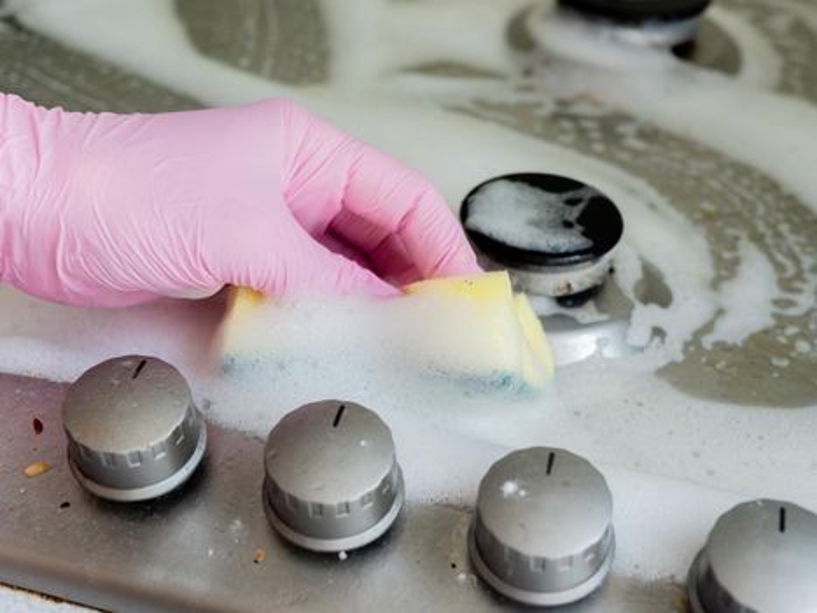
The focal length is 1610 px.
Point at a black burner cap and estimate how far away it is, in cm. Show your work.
Pixel: (583, 221)
Edge pixels: (464, 226), (623, 221)
Size in pixels = √((623 - 464)² + (226 - 221)²) = 159 px
Real size ≈ 5.5 cm
Depth = focal length · real size / size in pixels = 1610 · 5.5 / 159 = 55.7 cm
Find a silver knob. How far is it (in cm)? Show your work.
Pixel: (543, 528)
Edge pixels: (541, 447), (544, 605)
Size in pixels = √((544 - 541)² + (605 - 447)²) = 158 px
Real size ≈ 4.3 cm
Depth = focal length · real size / size in pixels = 1610 · 4.3 / 158 = 43.8 cm
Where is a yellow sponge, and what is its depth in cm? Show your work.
Pixel: (434, 328)
Edge pixels: (224, 321), (543, 335)
Size in pixels = √((543 - 224)² + (335 - 321)²) = 319 px
Real size ≈ 9.8 cm
Depth = focal length · real size / size in pixels = 1610 · 9.8 / 319 = 49.5 cm
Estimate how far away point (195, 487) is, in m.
0.470
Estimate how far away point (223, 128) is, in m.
0.523
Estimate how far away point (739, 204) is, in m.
0.629
